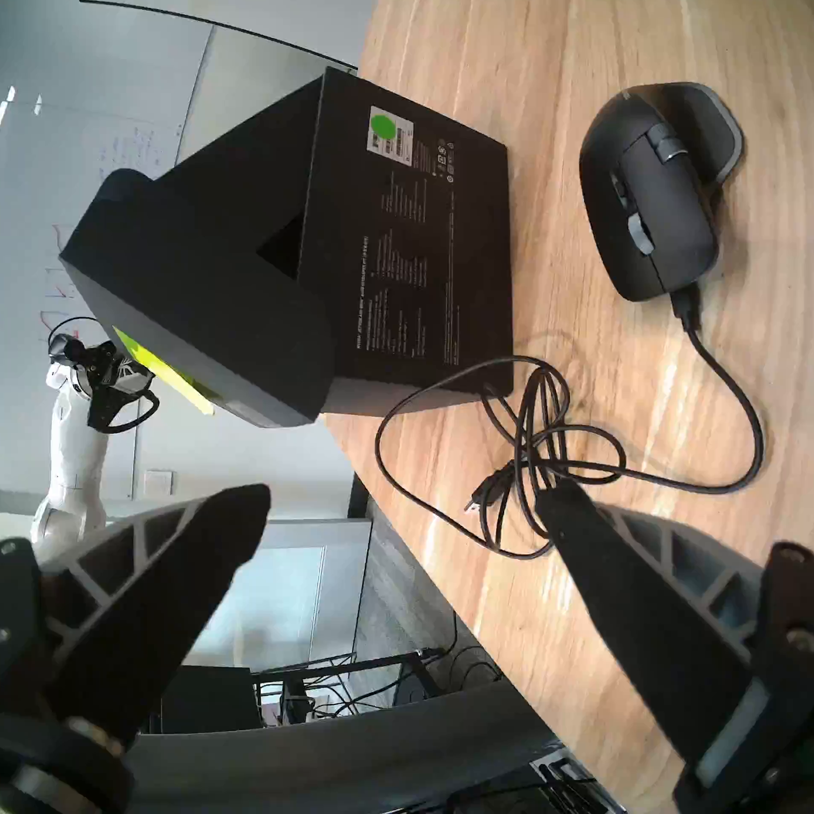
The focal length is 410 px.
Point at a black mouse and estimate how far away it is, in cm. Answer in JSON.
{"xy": [660, 144], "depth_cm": 15.6}
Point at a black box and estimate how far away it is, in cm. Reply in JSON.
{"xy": [320, 262], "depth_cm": 23.6}
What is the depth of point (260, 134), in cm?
23.9
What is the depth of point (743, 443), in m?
0.152
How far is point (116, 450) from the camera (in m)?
1.819
